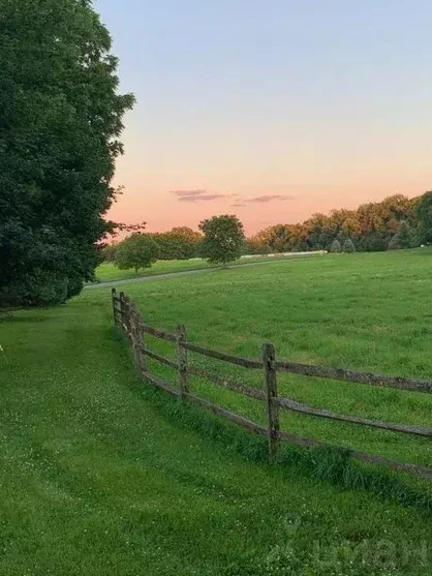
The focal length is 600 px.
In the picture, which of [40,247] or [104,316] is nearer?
[40,247]

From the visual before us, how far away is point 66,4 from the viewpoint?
15325 mm

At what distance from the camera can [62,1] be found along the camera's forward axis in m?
14.5

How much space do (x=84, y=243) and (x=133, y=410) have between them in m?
10.3

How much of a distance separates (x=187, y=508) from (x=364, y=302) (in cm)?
2111

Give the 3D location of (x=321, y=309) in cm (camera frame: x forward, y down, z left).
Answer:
(2536, 90, -446)

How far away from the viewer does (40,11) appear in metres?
13.4

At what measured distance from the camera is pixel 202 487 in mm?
7514

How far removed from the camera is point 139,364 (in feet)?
47.7

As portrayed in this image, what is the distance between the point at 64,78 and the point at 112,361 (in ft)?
28.9

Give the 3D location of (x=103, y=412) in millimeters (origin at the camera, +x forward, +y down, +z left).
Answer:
(11511, 2360, 2142)

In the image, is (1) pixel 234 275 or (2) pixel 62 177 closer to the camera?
(2) pixel 62 177

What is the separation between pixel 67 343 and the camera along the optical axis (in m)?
21.7

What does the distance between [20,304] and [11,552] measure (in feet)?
112

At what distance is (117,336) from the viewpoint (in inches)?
887

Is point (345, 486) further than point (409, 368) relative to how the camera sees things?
No

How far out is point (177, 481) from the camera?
7787mm

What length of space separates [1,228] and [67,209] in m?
4.07

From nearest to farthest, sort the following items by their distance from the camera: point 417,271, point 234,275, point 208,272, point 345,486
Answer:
point 345,486 → point 417,271 → point 234,275 → point 208,272

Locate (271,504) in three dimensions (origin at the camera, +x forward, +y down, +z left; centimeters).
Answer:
(687, 243, -62)

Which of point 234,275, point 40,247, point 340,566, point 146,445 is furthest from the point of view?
point 234,275

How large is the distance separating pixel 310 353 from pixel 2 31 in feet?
36.4

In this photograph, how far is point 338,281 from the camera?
38.8 meters
